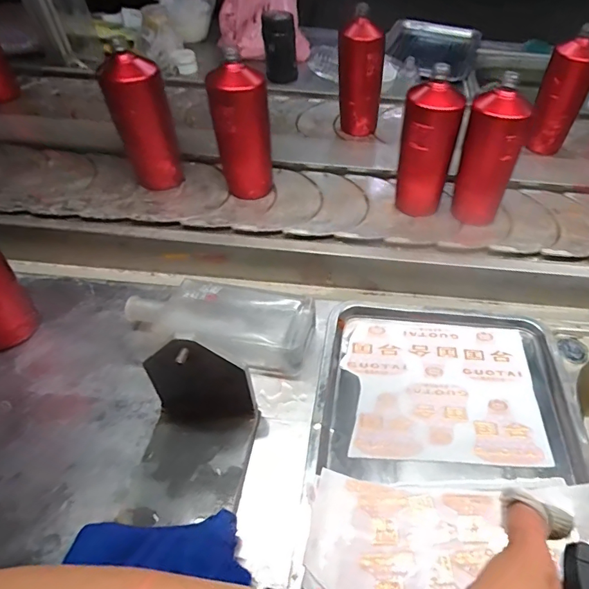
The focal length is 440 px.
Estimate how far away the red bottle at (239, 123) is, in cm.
66.4
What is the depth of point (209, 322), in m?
0.511
